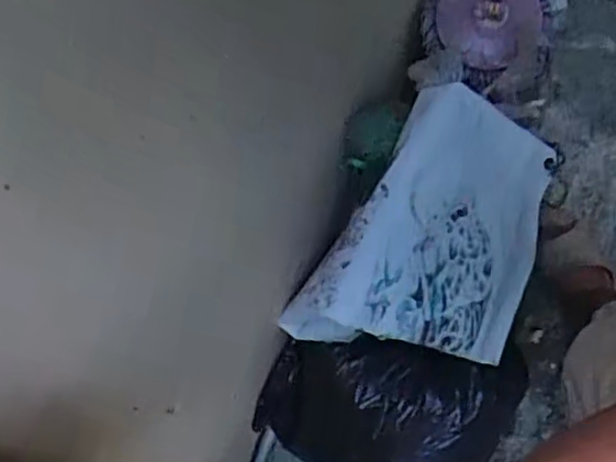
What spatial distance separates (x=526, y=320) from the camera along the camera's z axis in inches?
44.97

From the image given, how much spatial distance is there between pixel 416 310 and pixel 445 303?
45mm

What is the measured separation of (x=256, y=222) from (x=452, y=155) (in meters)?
0.288

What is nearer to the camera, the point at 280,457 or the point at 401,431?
the point at 401,431

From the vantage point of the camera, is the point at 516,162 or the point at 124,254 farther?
the point at 124,254

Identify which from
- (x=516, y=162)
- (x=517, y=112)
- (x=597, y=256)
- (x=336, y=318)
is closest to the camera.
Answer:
(x=336, y=318)

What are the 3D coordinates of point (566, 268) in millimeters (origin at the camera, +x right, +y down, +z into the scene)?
(422, 61, 1120)

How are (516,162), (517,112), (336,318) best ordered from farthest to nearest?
(517,112) > (516,162) > (336,318)

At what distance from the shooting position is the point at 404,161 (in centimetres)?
85.2

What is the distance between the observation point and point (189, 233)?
1010 millimetres

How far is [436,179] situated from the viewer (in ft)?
2.803

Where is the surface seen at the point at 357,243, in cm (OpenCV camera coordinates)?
(6.0, 1.5, 83.6)

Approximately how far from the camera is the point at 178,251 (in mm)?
1029

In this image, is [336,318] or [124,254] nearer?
[336,318]

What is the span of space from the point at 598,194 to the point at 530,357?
31.6 centimetres

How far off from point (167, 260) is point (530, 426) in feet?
2.087

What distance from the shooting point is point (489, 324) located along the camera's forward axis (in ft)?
2.932

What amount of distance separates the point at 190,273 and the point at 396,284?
0.362m

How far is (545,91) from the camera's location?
3.656ft

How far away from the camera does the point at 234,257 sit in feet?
3.357

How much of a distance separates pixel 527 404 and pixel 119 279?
0.679 m

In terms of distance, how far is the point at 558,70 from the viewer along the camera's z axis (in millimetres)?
1198

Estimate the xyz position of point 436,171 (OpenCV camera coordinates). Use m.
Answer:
(0.160, -0.074, 0.855)
